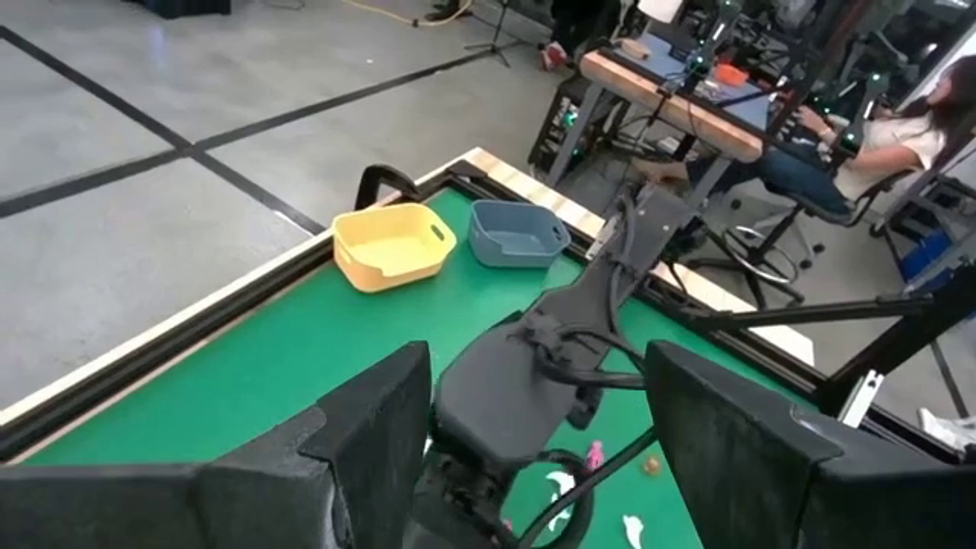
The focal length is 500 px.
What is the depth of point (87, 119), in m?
2.142
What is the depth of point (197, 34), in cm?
302.8
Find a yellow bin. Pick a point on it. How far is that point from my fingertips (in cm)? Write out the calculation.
Where the fingertips would meet: at (538, 366), depth ≈ 11.0 cm
Yellow bin: at (394, 241), depth ≈ 73.0 cm
Forward = object depth − fingertip depth = 73.0 − 11.0 = 62.0 cm
Right of the fingertips ≈ -15.5 cm
Down from the fingertips ≈ -7.5 cm
Distance = √(forward² + right² + down²) = √(62.0² + (-15.5)² + (-7.5)²) = 64.3 cm
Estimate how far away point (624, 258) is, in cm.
39.4
